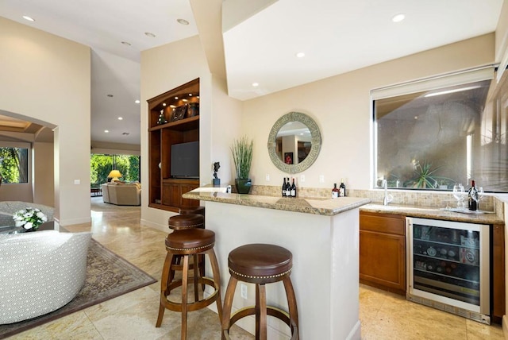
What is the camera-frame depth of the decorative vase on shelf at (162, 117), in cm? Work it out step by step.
Edge pixels: (162, 108), (162, 124)
Real size parallel to the image plane ≈ 35.8 cm
Size in pixels = 124 - 108 = 16 px
Focal length ≈ 230 px
Distance from the camera = focal length × real size / size in pixels = 230 × 35.8 / 16 = 514.6 cm
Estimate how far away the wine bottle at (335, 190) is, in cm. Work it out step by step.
Edge pixels: (336, 183), (334, 198)
Real size parallel to the image plane ≈ 20.5 cm
Size in pixels = √((336 - 334)² + (198 - 183)²) = 15 px
Distance from the camera = focal length × real size / size in pixels = 230 × 20.5 / 15 = 314.3 cm
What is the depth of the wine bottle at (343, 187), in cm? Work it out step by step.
Edge pixels: (342, 178), (342, 197)
Real size parallel to the image plane ≈ 25.4 cm
Size in pixels = 197 - 178 = 19 px
Distance from the camera = focal length × real size / size in pixels = 230 × 25.4 / 19 = 307.5 cm
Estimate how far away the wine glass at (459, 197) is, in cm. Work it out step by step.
Edge pixels: (457, 183), (462, 208)
Real size parallel to the image plane ≈ 25.9 cm
Size in pixels = √((462 - 457)² + (208 - 183)²) = 25 px
Distance from the camera = focal length × real size / size in pixels = 230 × 25.9 / 25 = 238.3 cm
